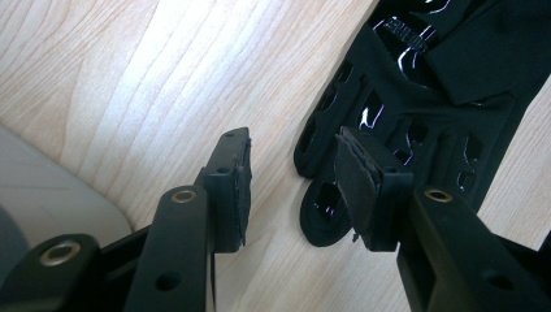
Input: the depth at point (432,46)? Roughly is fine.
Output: 14 centimetres
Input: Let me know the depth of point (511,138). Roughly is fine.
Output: 14 centimetres
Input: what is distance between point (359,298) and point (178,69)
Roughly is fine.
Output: 15 centimetres
